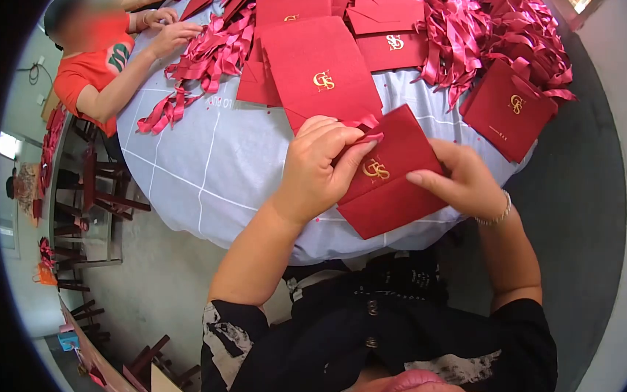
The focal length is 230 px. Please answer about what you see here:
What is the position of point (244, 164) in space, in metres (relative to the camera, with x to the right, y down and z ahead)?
(-0.113, -0.050, 0.353)

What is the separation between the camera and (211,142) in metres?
0.366

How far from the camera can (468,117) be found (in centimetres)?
30.6

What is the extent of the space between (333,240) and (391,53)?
0.332m

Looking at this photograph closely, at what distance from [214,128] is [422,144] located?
341mm

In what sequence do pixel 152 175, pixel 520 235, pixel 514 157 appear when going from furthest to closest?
pixel 152 175 → pixel 514 157 → pixel 520 235

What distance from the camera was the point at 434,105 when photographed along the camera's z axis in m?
0.322

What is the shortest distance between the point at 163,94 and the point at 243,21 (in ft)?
0.834

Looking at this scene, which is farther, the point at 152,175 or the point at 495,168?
the point at 152,175

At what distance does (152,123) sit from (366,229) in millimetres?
476

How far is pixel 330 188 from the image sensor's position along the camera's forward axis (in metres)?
0.222

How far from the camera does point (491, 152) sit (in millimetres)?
299

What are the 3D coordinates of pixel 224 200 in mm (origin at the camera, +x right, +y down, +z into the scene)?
(-144, 8, 347)

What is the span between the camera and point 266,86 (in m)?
0.337

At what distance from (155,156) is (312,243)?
14.55 inches

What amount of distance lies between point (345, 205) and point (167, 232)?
1436mm

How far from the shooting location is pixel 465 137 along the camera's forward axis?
0.313 metres

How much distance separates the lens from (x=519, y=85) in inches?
8.69

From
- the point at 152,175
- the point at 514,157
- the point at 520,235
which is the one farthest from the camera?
the point at 152,175

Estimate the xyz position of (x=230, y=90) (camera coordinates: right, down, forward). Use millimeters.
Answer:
(-164, -197, 377)

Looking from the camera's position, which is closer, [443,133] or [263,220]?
[263,220]

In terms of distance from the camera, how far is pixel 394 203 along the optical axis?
27.4 centimetres

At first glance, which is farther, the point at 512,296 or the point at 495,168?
the point at 495,168
